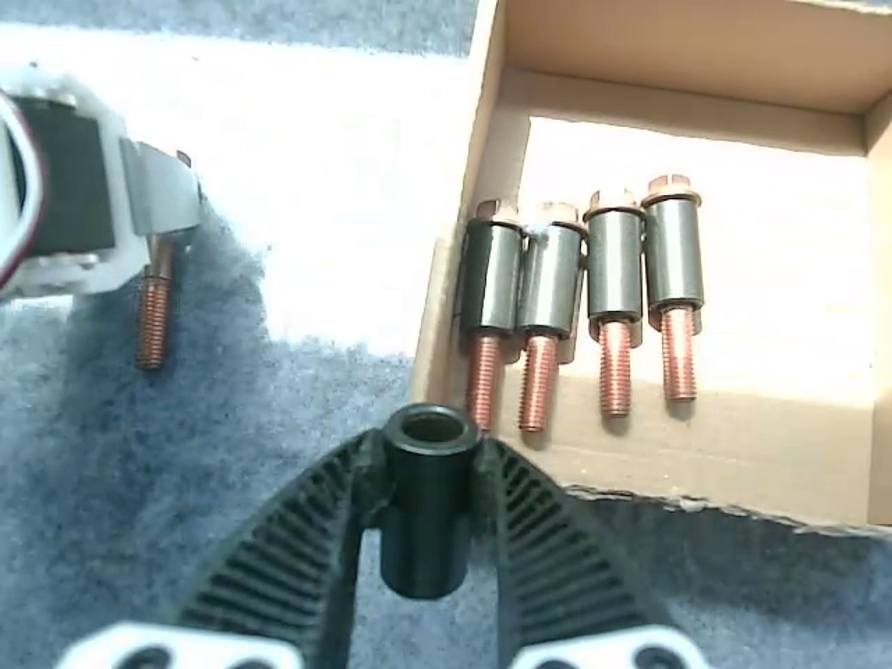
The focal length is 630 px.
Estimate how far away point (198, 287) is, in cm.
21.3
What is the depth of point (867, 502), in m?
0.198
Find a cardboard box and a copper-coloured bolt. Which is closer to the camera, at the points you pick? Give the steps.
Cardboard box: pixel (760, 98), depth ≈ 23.3 cm
Copper-coloured bolt: pixel (540, 370), depth ≈ 19.7 cm
Compare the depths: 19.7 < 23.3
Answer: copper-coloured bolt
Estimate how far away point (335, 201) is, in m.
0.223
